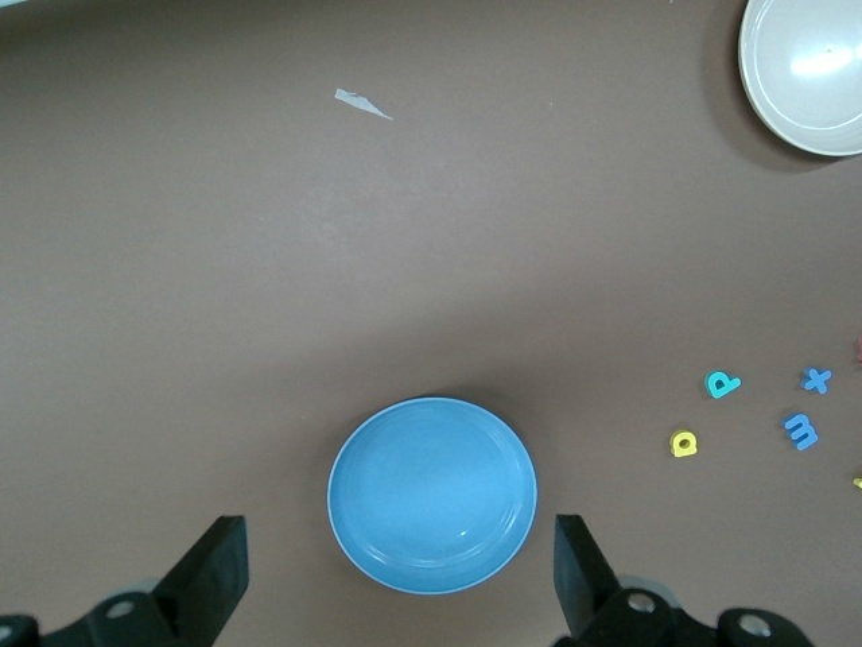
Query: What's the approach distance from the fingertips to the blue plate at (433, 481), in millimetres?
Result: That'd be 336 mm.
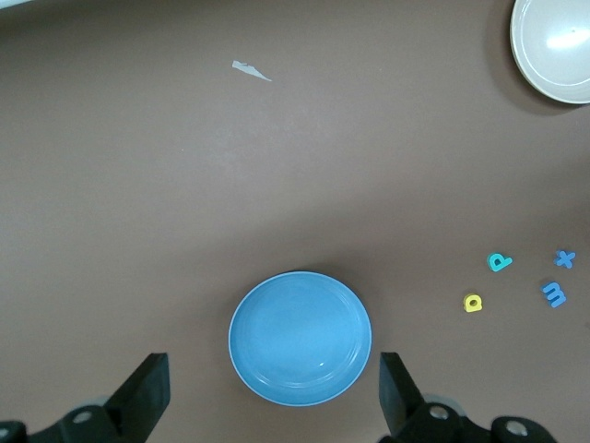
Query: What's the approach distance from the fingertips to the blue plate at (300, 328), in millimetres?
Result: That'd be 336 mm.
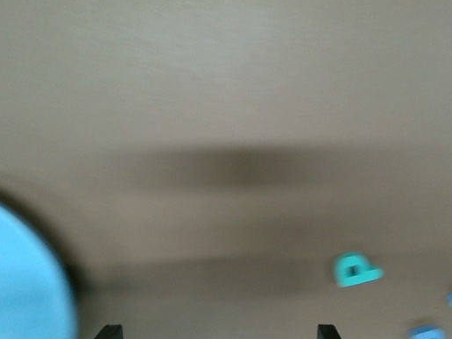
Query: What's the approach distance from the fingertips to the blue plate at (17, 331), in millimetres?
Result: That'd be 92 mm.
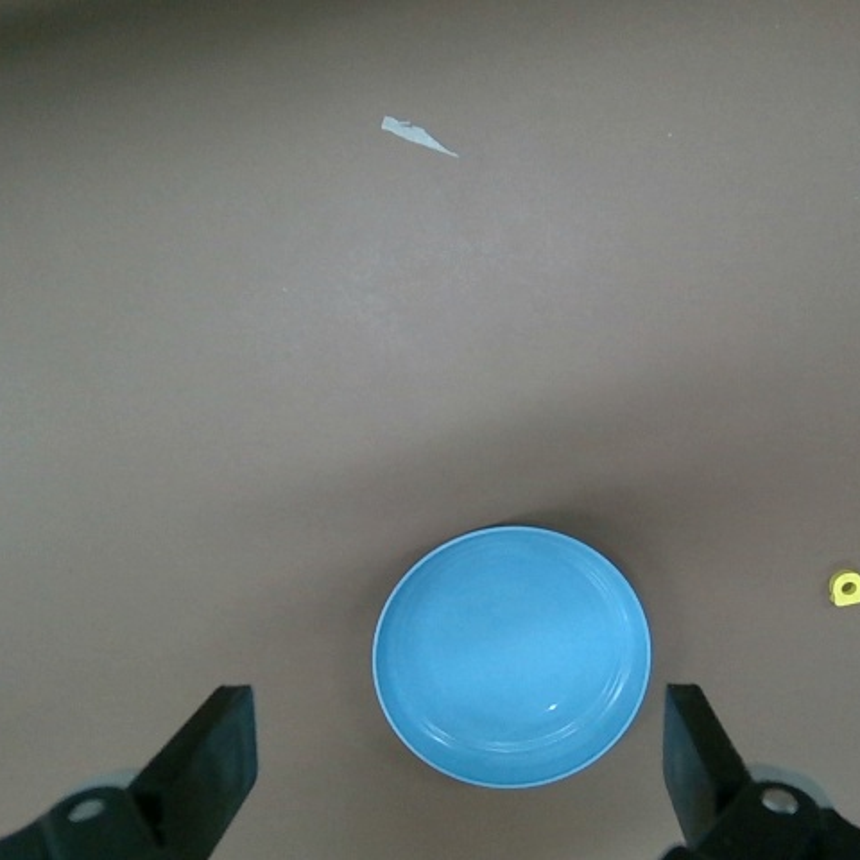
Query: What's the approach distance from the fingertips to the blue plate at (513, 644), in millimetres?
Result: That'd be 336 mm.
